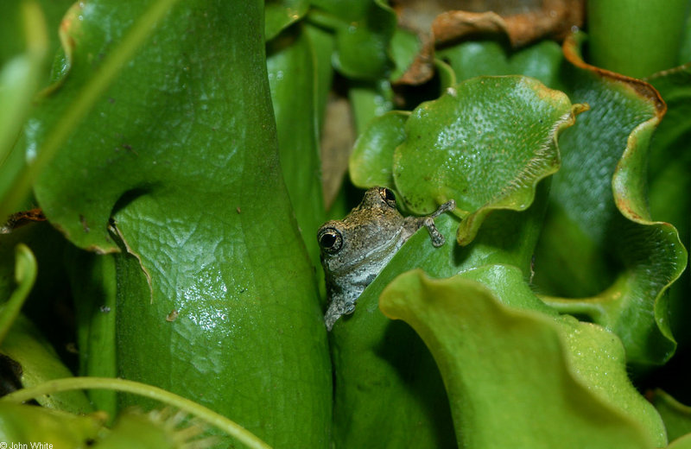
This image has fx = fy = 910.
> Guess how far the frog at [367, 247] is from the lens. Measure in centimetres. Leave out the unit.
15.4
> Checking: how far is the green leaf at [611, 218] from my camera right now? Measure in centimetres. Leave out the unit.
14.2
> Say how far the frog at [367, 247] is from the green leaf at [611, 218]. Measure in centimetres. Leave out the unit.
4.0
